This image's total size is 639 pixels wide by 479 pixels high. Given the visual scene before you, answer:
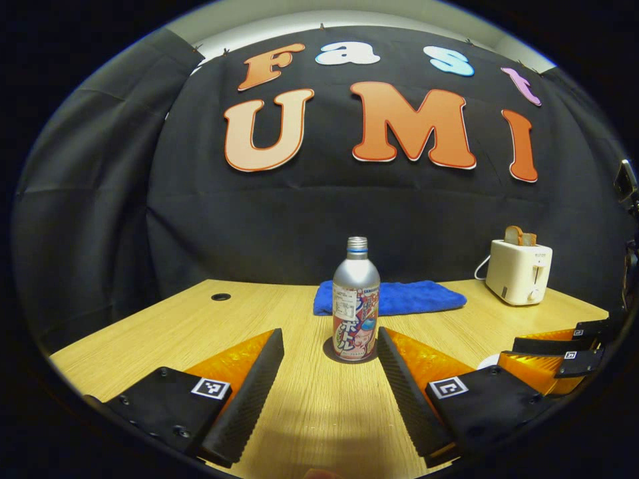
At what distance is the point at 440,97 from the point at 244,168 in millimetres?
662

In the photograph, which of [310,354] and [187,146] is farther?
[187,146]

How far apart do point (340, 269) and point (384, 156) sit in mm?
398

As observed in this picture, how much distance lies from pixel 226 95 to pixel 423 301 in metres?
1.011

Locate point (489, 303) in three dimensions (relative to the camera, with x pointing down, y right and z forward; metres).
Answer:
(0.177, 0.420, 0.380)

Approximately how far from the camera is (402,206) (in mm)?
522

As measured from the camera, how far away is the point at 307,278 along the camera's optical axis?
600mm

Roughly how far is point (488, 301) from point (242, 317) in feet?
1.937

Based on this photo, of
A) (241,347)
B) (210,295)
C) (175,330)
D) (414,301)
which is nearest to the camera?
(241,347)

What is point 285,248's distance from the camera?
0.590 meters

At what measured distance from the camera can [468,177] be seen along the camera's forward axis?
481mm

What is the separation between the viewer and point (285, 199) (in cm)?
56.4

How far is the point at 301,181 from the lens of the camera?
550 millimetres

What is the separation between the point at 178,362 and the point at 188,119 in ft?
2.988

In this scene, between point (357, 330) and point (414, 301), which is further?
point (414, 301)

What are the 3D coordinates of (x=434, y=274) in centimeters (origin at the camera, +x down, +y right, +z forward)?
(11.7, 34.4, 56.0)

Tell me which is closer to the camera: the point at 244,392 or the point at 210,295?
the point at 244,392

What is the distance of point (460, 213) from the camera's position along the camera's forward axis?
0.509 m

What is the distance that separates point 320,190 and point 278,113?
1.079ft

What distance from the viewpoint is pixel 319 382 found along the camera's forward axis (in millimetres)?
214

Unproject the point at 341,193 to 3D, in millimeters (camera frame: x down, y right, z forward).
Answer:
(-136, 56, 538)

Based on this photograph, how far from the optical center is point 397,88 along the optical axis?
18.27 inches

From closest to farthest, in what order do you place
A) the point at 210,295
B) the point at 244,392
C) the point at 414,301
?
the point at 244,392
the point at 414,301
the point at 210,295
